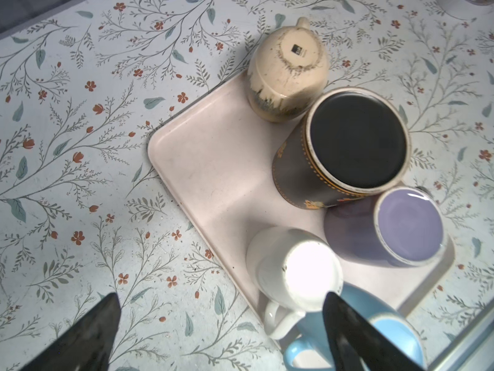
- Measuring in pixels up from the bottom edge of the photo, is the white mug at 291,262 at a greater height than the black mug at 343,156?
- No.
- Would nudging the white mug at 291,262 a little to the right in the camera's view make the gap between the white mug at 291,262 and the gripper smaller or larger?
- Larger.
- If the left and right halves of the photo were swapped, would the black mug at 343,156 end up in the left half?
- Yes.
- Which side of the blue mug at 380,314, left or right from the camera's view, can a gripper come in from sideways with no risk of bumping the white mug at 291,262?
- Right.
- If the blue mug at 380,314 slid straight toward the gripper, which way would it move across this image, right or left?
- Left.
